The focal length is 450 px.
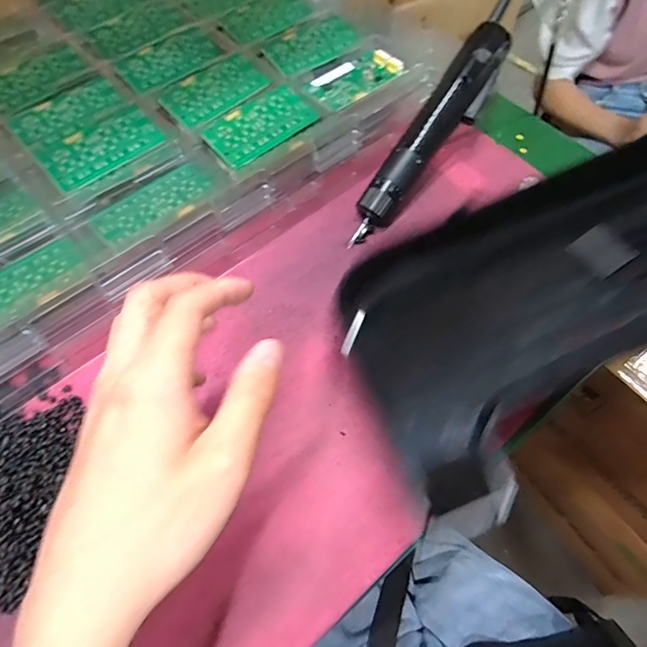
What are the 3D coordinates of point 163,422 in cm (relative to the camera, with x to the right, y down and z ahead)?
(-5.9, 3.6, 16.4)

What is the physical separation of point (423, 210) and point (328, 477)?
0.253 meters

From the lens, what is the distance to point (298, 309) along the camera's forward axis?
0.358m

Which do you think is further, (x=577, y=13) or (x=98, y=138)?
(x=577, y=13)

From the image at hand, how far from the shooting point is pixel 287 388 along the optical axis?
324mm

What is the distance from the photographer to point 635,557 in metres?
0.781

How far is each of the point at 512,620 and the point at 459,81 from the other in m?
0.477

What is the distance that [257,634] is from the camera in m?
0.254

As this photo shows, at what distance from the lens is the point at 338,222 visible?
412mm

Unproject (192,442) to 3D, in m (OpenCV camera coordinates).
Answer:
(-0.050, 0.045, 0.169)

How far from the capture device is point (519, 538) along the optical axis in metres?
1.000

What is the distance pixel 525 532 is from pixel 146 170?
104.7 cm

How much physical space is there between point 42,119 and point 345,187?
0.273m

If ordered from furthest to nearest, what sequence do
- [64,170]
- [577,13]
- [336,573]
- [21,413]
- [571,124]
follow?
[571,124]
[577,13]
[64,170]
[21,413]
[336,573]

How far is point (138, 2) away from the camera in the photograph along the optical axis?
19.48 inches

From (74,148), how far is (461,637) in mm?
538

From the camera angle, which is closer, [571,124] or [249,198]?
[249,198]

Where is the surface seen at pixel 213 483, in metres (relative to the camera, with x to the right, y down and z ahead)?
(-0.041, 0.060, 0.168)

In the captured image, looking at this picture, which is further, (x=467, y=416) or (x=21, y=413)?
(x=21, y=413)

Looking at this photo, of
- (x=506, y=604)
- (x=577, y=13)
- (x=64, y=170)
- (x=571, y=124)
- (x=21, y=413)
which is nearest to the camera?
(x=21, y=413)

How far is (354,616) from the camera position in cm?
39.7

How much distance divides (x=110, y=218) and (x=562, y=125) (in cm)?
104.8

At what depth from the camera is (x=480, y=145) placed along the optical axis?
44.9 cm
